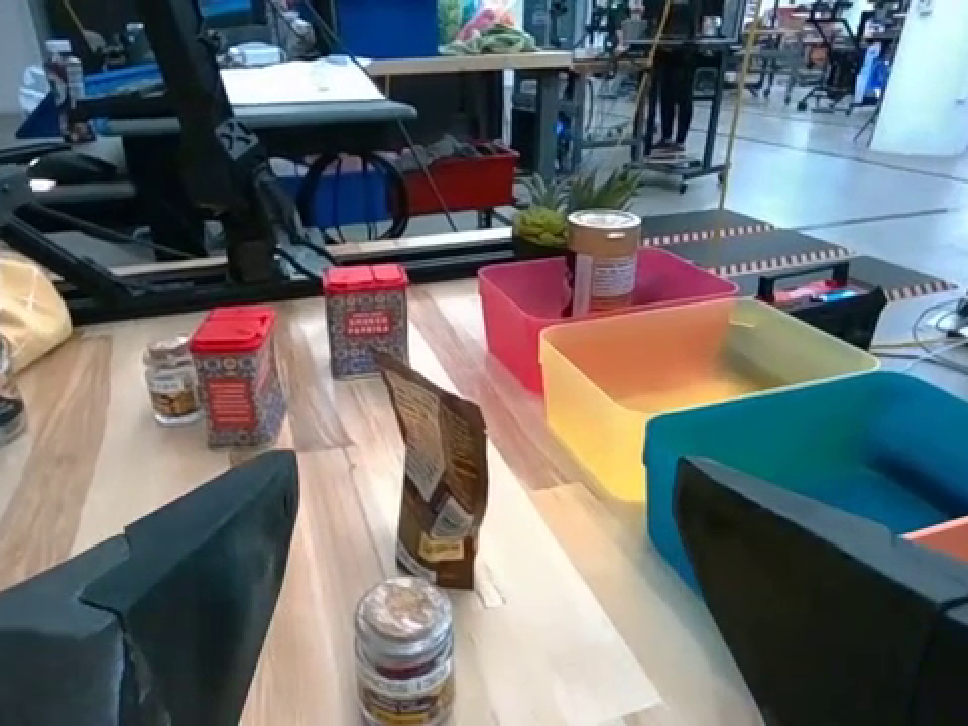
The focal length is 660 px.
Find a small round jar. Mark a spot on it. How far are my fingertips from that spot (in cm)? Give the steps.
Where the fingertips would meet: pixel (491, 482), depth: about 10.9 cm
Small round jar: pixel (404, 608), depth: about 25.3 cm
Forward = object depth - fingertip depth = 25.3 - 10.9 = 14.4 cm
Right of the fingertips: about -2.0 cm
Down from the fingertips: about 7.4 cm
Straight-line distance = sqrt(forward^2 + right^2 + down^2) = sqrt(14.4^2 + (-2.0)^2 + 7.4^2) = 16.3 cm
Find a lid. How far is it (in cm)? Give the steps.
Position in the image: (232, 331)
Edges: (198, 329), (271, 329)
Span in the image = 271 - 198 = 73 px
Physical span: about 4.8 cm
Distance = focal length * physical span / span in the image = 660 * 4.8 / 73 = 43.4 cm
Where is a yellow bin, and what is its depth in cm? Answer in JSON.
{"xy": [636, 366], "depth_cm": 51.0}
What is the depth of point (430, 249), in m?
0.854
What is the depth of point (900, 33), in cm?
489.0
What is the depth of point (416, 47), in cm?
294.0
